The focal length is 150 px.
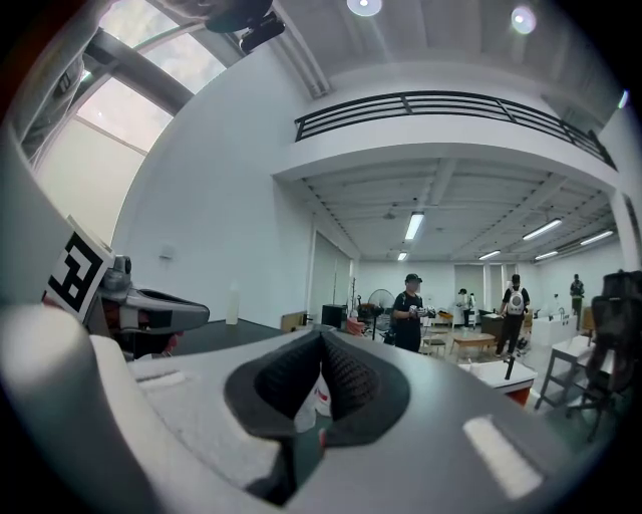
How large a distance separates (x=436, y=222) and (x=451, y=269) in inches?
104.18

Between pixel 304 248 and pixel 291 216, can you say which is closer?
pixel 291 216

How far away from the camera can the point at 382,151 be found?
1.19 metres

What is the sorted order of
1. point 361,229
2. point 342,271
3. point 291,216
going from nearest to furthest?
point 291,216 < point 361,229 < point 342,271

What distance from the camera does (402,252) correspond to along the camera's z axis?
448.1 centimetres

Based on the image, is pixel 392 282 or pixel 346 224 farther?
pixel 392 282

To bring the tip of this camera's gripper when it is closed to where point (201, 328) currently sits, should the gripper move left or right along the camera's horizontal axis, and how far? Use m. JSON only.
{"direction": "left", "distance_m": 0.625}

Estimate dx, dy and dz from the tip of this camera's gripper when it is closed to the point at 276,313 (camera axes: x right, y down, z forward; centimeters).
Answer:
(-56.3, 65.0, 169.4)

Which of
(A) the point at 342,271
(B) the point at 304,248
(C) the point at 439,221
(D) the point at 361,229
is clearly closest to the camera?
(B) the point at 304,248

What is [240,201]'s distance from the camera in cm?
129.6

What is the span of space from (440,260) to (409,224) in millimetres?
3383

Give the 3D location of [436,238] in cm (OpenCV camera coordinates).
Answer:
(330.2, -56.3, 369.9)

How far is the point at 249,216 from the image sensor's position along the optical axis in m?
1.41

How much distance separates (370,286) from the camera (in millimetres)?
5223

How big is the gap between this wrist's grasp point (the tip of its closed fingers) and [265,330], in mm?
858

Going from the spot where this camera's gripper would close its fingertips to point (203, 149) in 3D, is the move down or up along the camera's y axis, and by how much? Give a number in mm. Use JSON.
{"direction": "up", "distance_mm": 942}

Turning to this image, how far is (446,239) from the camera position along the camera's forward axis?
11.952 feet

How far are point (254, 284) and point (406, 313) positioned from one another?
197.9cm

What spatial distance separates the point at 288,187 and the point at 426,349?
4088 mm

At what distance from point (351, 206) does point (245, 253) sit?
84.24 inches

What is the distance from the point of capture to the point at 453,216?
2462 mm

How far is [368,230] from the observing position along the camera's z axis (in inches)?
152.70

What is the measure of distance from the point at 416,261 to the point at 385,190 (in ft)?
12.34

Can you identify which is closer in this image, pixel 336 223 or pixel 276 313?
pixel 276 313

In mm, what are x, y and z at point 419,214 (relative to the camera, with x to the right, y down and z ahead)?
(1512, -673, 2041)

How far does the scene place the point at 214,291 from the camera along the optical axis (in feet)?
3.55

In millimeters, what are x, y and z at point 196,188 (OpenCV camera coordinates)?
(-962, -536, 901)
